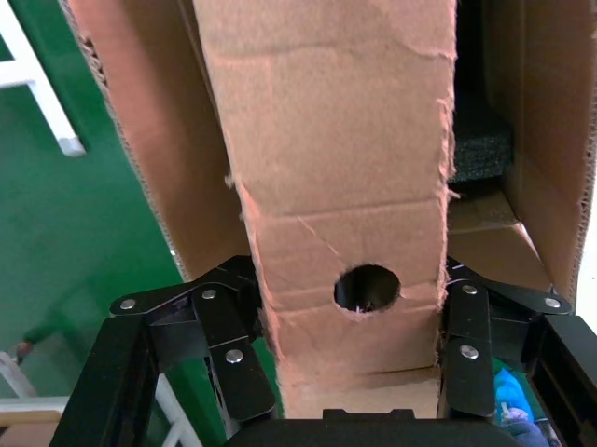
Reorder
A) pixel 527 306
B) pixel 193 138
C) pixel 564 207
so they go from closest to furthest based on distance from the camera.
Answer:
1. pixel 527 306
2. pixel 564 207
3. pixel 193 138

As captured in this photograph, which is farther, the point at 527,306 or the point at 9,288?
the point at 9,288

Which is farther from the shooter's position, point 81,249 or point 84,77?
point 81,249

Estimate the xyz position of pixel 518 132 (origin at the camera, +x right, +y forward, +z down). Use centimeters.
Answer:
(18.7, 33.8, -7.7)

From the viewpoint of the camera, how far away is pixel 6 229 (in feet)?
4.70

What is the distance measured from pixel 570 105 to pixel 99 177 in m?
1.25

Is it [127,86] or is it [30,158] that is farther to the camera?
[30,158]

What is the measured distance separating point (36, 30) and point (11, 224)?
74.0 cm

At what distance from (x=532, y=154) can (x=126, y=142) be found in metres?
0.30

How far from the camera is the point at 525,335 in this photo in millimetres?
116

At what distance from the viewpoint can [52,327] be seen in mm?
1682

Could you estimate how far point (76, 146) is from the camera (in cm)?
111.3

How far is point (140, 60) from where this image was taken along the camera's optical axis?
30.1cm

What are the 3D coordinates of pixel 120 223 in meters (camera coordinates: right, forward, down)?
(-0.567, 1.318, -0.001)

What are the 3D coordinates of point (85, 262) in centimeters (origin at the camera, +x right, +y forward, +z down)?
(-74.9, 144.9, 13.7)

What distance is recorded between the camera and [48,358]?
1801mm

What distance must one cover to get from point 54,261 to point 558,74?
1.62 meters

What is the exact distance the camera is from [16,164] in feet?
4.16

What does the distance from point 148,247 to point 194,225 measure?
3.600 feet

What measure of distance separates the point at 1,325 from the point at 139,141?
187.5 centimetres

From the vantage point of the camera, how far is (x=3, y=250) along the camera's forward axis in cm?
149.4

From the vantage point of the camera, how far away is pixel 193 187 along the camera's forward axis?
13.72 inches

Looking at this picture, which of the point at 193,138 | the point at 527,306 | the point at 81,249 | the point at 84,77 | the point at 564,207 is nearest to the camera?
the point at 527,306
